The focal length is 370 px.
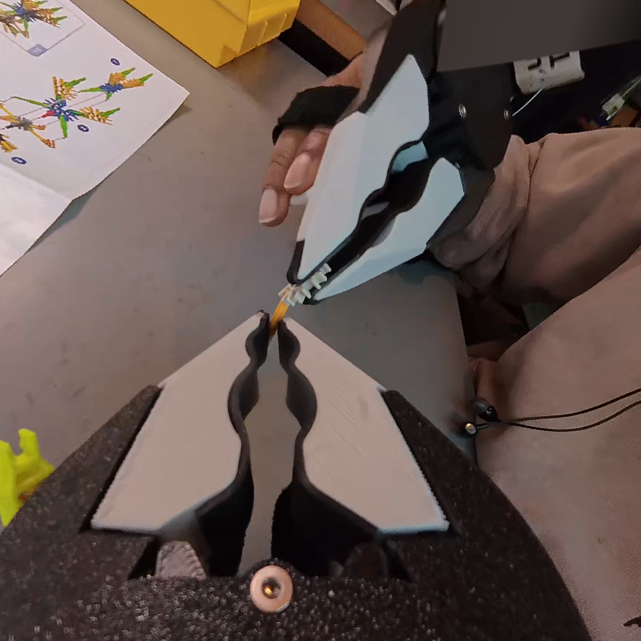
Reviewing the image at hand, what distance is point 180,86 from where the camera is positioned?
12.78 inches

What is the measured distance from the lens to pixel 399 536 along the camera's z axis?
2.43 inches

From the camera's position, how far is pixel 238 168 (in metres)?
0.319

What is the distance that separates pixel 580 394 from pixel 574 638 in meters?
0.243

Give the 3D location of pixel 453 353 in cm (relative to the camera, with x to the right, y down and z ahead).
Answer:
(11.4, 3.2, 34.1)

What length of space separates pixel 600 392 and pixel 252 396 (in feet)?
0.799

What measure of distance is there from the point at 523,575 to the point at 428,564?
0.015 m

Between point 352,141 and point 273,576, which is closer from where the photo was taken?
point 273,576

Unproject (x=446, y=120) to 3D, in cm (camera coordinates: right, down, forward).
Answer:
(5.4, -8.8, 18.3)

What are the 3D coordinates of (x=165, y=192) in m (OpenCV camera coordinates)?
(-0.109, -0.087, 0.252)

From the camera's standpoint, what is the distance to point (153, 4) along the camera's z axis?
0.374m

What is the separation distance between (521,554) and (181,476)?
0.201 ft

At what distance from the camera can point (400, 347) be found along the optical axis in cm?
30.1

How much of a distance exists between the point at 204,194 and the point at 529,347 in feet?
0.898

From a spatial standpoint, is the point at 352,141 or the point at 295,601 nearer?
the point at 295,601

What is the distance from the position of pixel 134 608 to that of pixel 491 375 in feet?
1.127

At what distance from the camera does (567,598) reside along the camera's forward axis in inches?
2.20

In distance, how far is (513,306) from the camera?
0.491 metres

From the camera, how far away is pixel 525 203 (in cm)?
38.7

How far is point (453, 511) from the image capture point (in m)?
0.067
